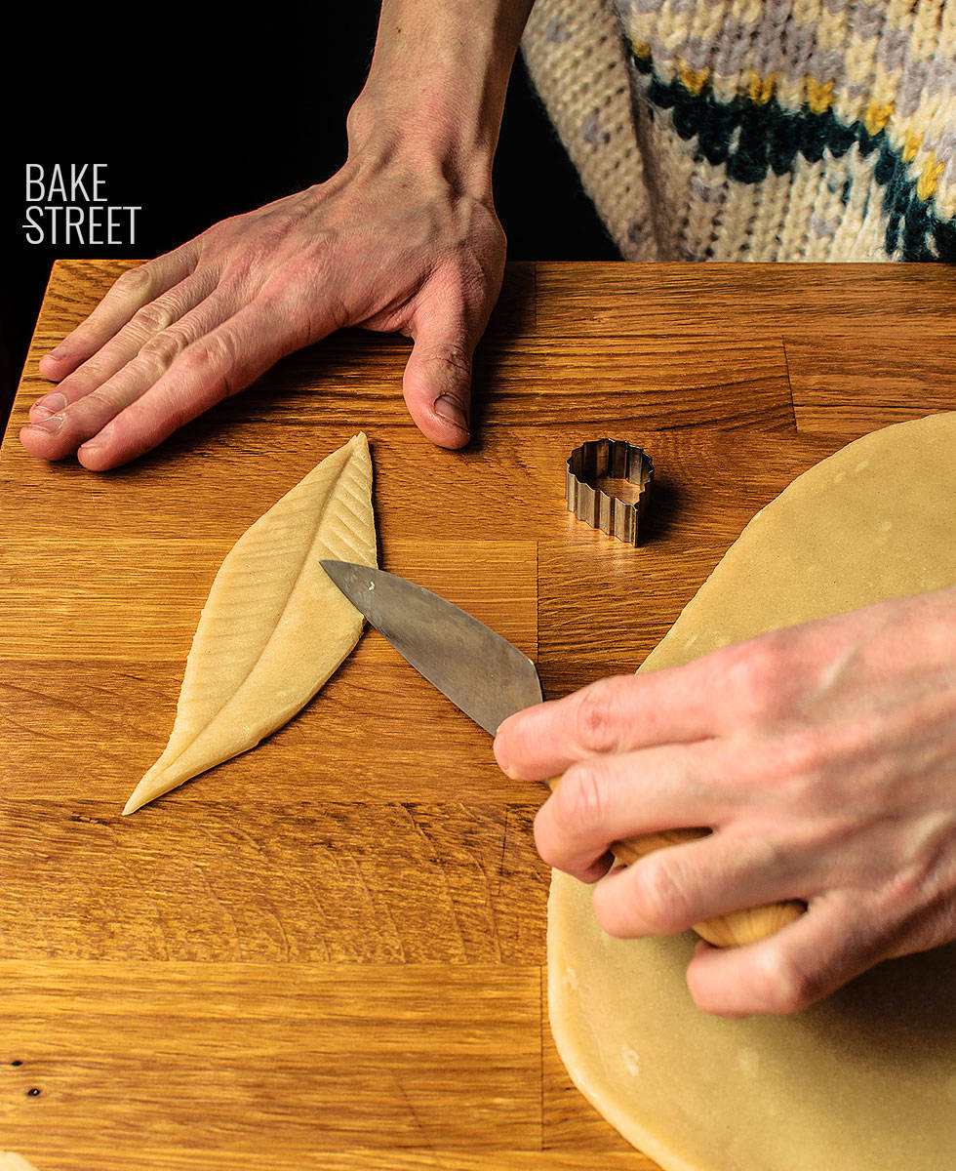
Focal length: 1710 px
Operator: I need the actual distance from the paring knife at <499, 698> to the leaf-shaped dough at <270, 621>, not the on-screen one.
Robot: ~7.8cm
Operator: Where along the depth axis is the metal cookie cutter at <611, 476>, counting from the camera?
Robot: ~55.0cm
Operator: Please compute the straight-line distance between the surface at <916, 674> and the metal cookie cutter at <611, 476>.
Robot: ~17.7cm
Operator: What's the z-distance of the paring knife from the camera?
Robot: ~47.2cm
